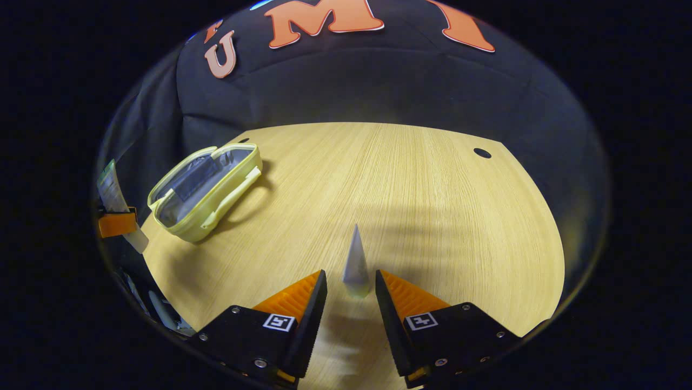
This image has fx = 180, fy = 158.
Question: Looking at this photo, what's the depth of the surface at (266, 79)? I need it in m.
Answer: 0.443 metres

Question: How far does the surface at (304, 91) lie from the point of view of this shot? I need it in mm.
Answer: 482 millimetres

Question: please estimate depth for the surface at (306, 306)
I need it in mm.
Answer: 89 millimetres

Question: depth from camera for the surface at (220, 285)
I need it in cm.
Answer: 18.8 centimetres

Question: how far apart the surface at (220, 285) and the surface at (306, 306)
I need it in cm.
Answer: 21.4 centimetres

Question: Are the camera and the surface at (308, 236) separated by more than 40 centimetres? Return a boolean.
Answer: false

